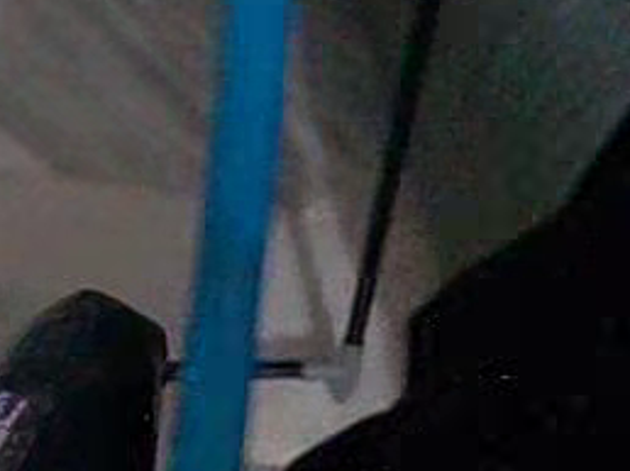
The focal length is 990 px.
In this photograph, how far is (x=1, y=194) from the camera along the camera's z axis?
919 mm

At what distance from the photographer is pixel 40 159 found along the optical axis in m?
0.951

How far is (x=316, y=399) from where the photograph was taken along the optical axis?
0.851 metres

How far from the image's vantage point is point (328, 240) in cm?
96.6

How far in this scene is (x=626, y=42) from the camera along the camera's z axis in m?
0.615

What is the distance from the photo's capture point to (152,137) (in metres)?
1.001
